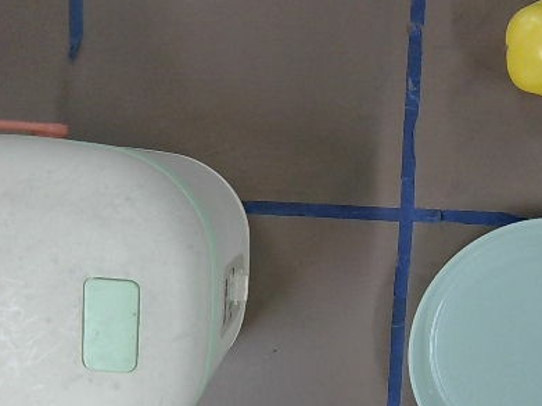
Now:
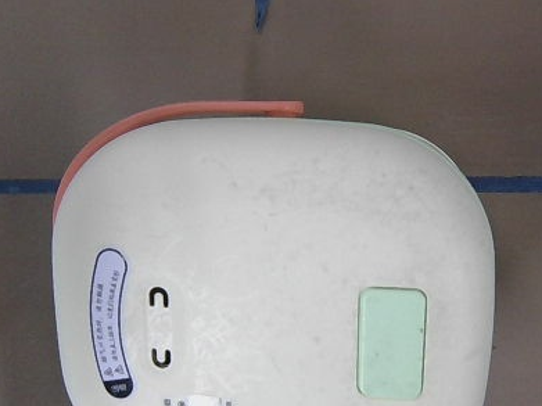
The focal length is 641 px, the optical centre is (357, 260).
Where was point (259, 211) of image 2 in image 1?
[1, 211]
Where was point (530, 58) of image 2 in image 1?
[304, 103]
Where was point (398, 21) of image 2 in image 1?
[194, 63]
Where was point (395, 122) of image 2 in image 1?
[191, 149]
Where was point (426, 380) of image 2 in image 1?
[139, 356]
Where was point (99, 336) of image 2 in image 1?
out of view
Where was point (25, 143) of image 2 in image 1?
out of view
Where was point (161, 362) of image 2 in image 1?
out of view
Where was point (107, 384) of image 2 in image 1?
out of view
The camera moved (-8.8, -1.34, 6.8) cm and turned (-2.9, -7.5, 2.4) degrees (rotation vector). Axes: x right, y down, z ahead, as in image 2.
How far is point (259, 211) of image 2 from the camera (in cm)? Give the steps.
Match in image 1: (1, 211)
Lens distortion: small
With the camera's turn undone = (1, 211) rotated by (2.9, 7.5, -2.4) degrees = (100, 195)
Disparity in x = 100 − 259 = -159 px
Pixels from centre = 100 − 357 = -257 px
Depth = (focal length × move right − pixels from centre × move ahead) / disparity = (641 × (-8.8) − (-257) × 6.8) / (-159) = (-5640.8 − (-1747.6)) / (-159) = -3893.2 / (-159) = 24.5 cm
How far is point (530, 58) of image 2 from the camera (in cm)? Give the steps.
Match in image 1: (304, 103)
Lens distortion: small
With the camera's turn undone = (304, 103) rotated by (2.9, 7.5, -2.4) degrees = (381, 69)
Disparity in x = 381 − 530 = -149 px
Pixels from centre = 381 − 357 = 24 px
Depth = (focal length × move right − pixels from centre × move ahead) / disparity = (641 × (-8.8) − 24 × 6.8) / (-149) = (-5640.8 − 163.2) / (-149) = -5804 / (-149) = 39.0 cm
